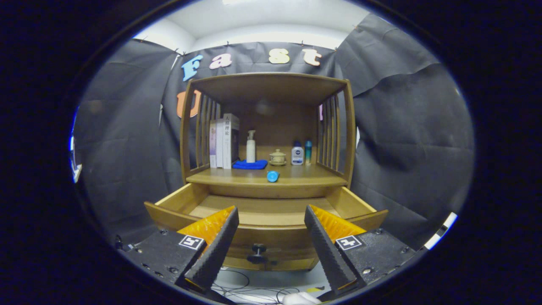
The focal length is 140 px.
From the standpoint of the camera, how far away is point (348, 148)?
1.300ft

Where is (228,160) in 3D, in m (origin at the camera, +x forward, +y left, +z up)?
(0.576, 0.206, -0.030)

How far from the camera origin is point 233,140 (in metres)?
0.626

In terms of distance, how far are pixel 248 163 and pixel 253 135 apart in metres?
0.187

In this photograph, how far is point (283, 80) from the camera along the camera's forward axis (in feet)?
1.349

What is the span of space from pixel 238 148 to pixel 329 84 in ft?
1.850

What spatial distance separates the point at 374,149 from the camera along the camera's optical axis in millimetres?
766

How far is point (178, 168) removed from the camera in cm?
103.7

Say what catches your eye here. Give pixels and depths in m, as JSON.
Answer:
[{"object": "countertop", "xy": [305, 180], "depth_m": 0.436}]

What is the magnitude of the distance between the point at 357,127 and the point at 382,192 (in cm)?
62.4

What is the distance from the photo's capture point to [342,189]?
1.261 feet

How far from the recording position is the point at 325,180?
16.56 inches

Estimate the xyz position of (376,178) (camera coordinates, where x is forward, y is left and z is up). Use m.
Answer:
(0.704, -0.675, -0.184)

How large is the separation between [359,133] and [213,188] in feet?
3.650

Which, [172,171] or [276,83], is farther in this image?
[172,171]

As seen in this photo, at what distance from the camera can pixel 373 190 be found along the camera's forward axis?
709 millimetres

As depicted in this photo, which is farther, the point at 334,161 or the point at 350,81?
the point at 350,81

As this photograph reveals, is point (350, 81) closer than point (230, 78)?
No
